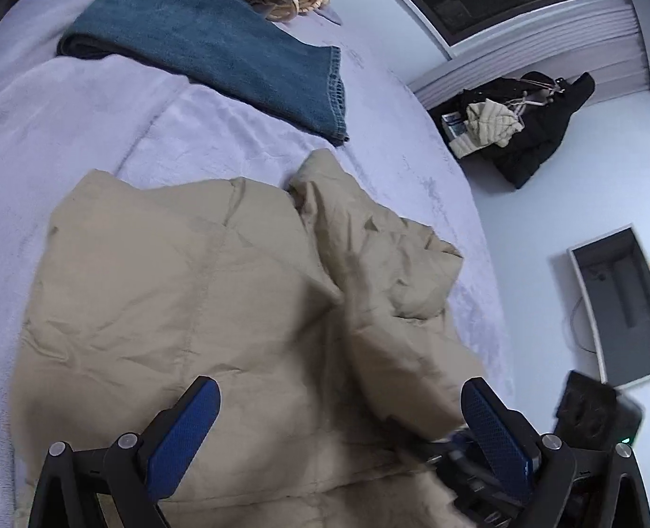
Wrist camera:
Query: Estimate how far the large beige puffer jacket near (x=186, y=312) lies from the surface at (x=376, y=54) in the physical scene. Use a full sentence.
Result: The distance separating the surface at (x=376, y=54) and the large beige puffer jacket near (x=186, y=312) is roughly 1287 mm.
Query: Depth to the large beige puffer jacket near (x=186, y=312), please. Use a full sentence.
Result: Measured from the camera, the large beige puffer jacket near (x=186, y=312) is 147 mm away.
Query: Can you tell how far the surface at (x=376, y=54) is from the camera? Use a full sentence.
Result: The surface at (x=376, y=54) appears at a camera distance of 998 mm.
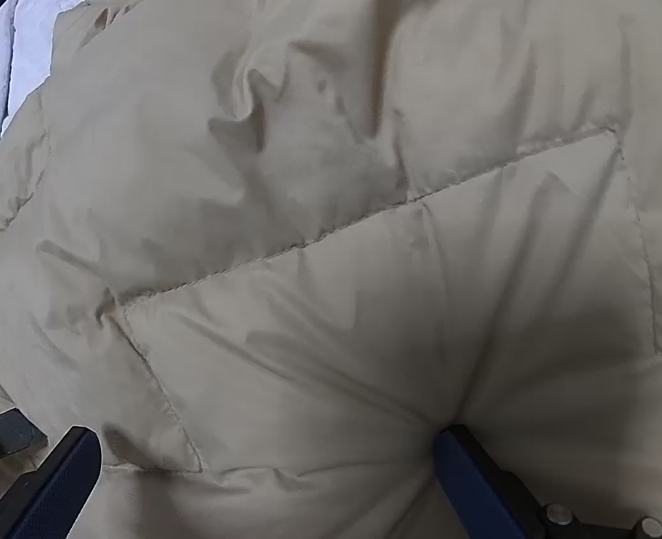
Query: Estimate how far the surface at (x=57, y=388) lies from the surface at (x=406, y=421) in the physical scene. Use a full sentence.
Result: The distance separating the surface at (x=406, y=421) and the surface at (x=57, y=388) is roughly 127 mm.
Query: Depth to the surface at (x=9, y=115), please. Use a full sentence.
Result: Measured from the camera, the surface at (x=9, y=115) is 261 mm away.
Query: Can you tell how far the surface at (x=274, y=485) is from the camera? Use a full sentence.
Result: The surface at (x=274, y=485) appears at a camera distance of 100 mm.
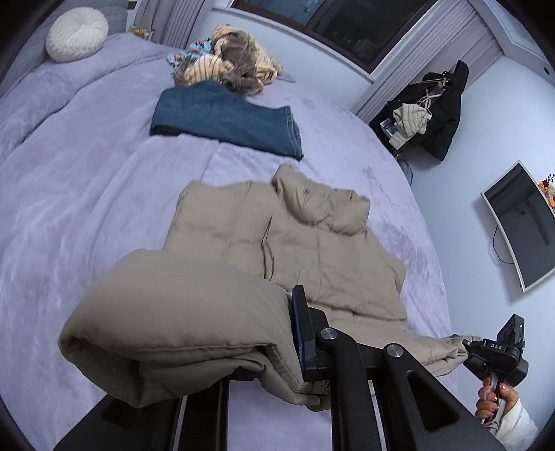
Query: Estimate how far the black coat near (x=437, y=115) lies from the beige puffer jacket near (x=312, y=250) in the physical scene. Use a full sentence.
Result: The distance separating the beige puffer jacket near (x=312, y=250) and the black coat near (x=437, y=115) is roughly 1730 mm.
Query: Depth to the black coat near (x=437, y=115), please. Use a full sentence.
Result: Measured from the camera, the black coat near (x=437, y=115) is 1152 mm away.
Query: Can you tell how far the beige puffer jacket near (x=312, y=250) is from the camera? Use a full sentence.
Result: The beige puffer jacket near (x=312, y=250) appears at a camera distance of 383 mm.
